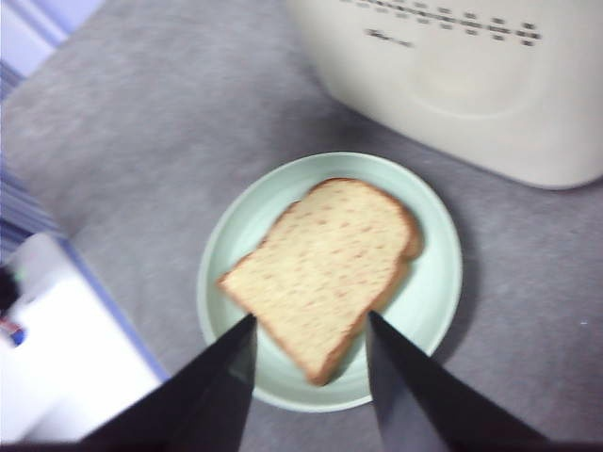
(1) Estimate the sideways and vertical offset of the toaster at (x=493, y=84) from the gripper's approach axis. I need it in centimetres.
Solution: Shift 9.8 cm right and 6.0 cm up.
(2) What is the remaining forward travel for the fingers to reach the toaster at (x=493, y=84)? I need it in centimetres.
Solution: 13.6 cm ahead.
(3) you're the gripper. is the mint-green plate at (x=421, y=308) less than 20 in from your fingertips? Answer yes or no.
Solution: yes
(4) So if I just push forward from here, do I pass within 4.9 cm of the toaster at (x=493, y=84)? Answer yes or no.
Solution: no
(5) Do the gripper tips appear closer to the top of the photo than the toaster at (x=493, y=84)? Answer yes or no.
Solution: No.
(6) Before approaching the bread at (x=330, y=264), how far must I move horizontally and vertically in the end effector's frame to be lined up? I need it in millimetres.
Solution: Move the gripper 15 mm right and 68 mm down.
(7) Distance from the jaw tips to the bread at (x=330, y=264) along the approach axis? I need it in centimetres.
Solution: The bread at (x=330, y=264): 17.6 cm.
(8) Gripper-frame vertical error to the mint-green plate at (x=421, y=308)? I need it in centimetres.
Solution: The gripper should go 9.0 cm down.
